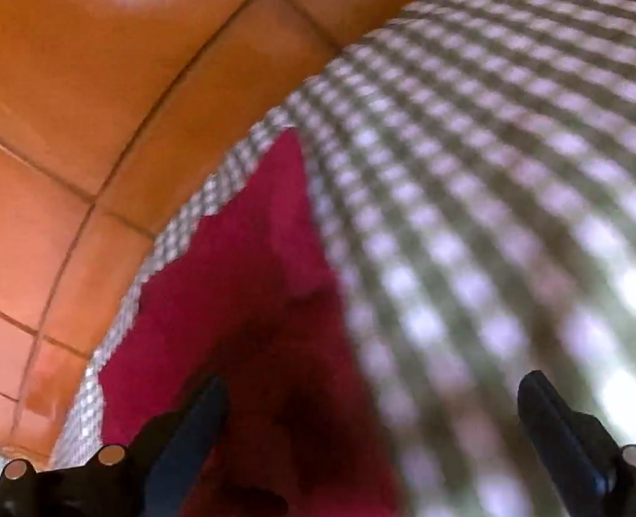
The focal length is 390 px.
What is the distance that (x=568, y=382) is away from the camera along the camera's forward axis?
11.1 cm

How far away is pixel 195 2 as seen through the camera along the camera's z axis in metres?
0.39

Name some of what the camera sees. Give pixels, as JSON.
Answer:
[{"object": "red cloth", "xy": [271, 355]}]

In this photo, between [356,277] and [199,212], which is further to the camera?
[199,212]

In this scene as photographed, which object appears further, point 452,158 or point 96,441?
point 96,441

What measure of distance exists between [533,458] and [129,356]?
0.40 metres

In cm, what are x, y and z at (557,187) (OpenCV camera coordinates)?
(11.2, -3.5, 15.5)

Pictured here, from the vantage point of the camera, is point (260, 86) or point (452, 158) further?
point (260, 86)

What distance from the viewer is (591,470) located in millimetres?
57

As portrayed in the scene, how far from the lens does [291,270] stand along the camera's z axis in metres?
0.24

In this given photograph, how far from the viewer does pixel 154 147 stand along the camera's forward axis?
0.51 metres

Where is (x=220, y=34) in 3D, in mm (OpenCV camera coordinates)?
(-132, -285, 424)

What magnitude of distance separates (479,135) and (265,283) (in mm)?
170

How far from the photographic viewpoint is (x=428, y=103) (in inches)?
10.86

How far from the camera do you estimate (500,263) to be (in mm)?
162

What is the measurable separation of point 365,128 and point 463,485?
27.3 cm

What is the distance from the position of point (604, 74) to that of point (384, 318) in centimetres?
19.7

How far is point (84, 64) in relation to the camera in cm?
40.3
